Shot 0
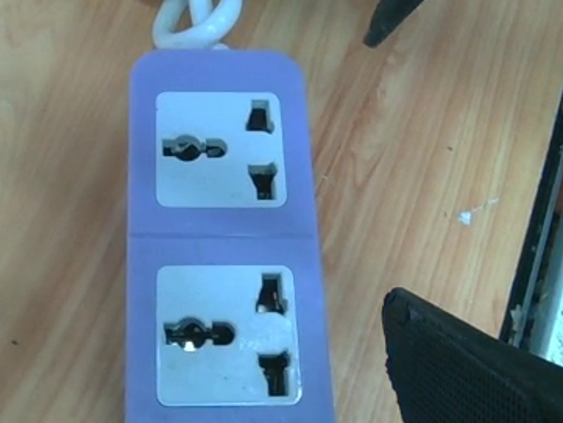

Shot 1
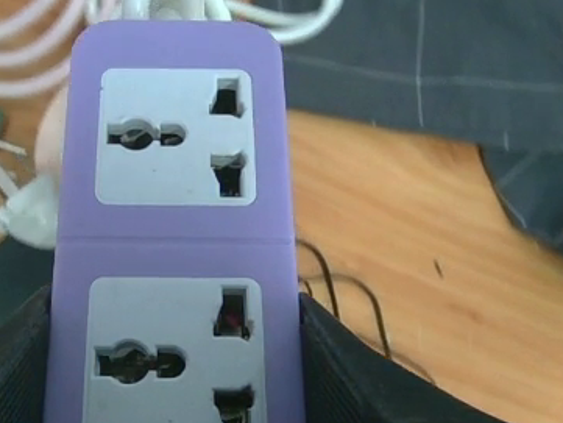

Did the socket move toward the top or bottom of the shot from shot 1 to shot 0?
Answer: bottom
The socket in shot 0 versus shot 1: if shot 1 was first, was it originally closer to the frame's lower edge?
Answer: no
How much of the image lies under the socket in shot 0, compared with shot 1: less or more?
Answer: less
